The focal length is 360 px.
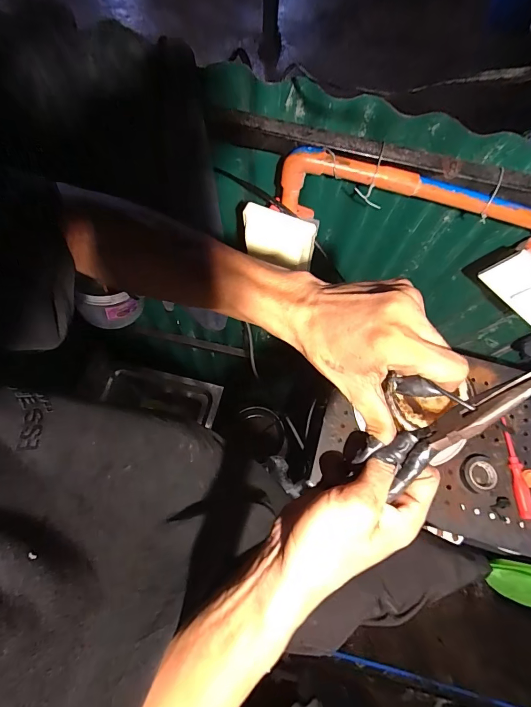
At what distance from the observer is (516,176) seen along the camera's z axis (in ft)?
1.304

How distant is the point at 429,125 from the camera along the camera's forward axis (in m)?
0.396

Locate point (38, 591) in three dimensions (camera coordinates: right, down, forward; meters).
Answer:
(-0.120, 0.126, 0.194)

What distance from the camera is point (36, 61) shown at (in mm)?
406

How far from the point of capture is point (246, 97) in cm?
40.6

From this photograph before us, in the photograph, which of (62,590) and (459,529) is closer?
(62,590)

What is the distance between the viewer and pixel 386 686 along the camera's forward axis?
167.7 cm

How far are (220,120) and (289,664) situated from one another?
205.5cm

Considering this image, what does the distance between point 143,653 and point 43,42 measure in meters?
0.578

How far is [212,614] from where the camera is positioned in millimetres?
245

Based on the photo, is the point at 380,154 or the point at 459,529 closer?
the point at 380,154

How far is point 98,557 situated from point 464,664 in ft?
7.631

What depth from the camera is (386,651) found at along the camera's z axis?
1.878 metres

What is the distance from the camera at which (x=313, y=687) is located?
1.551 metres

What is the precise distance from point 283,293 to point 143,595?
25.9 centimetres

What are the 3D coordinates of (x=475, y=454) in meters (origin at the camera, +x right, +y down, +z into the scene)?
(0.351, 0.168, 0.608)

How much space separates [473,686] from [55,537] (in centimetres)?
240.7

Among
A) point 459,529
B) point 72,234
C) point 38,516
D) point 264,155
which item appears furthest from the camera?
point 459,529

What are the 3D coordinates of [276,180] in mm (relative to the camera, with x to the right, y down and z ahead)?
(15, -241, 507)

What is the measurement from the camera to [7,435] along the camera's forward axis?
0.762 ft

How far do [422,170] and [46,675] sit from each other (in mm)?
511

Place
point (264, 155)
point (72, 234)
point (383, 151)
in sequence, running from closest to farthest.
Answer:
point (72, 234) → point (383, 151) → point (264, 155)
